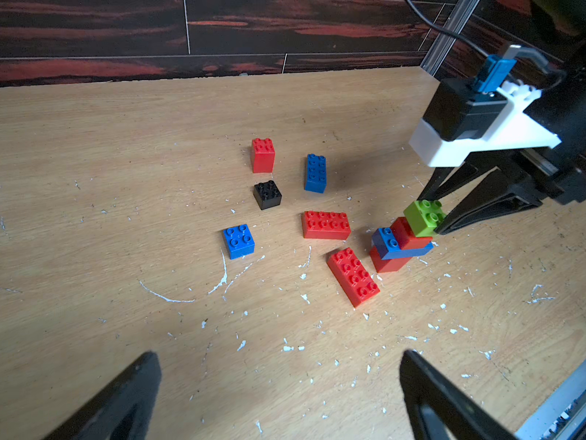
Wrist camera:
Q1. Depth reading at the green brick at column 425, row 214 (cm)?
A1. 25.4 centimetres, roughly.

Q2. Would the blue brick at column 237, row 235 make it through a 6 centimetres-wide passage? (Y/N)
A2. Y

Q3. For my lab report, what is the width of the red brick at column 322, row 225 (cm)?
A3. 3.6 centimetres wide.

Q4. Need depth of the red brick at column 322, row 225 from the camera. Report lengths in cm.
A4. That's 33.5 centimetres.

